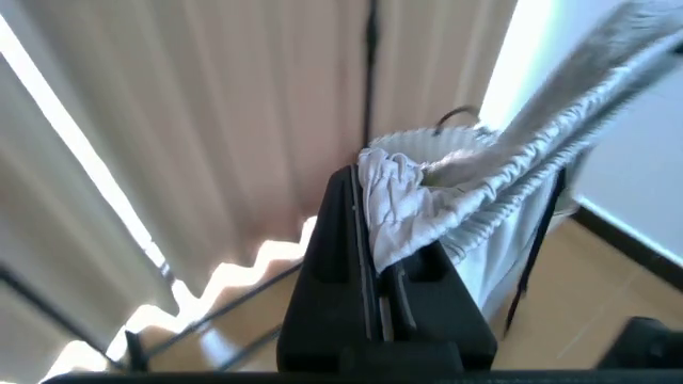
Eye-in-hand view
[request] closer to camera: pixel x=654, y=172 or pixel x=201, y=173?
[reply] pixel x=201, y=173
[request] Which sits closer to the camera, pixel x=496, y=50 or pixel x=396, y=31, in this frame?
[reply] pixel x=396, y=31
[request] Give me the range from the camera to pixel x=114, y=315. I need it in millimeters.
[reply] 1029
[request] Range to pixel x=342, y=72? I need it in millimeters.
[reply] 955
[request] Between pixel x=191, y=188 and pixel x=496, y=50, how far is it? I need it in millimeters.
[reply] 1186
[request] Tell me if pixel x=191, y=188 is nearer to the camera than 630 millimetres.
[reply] no
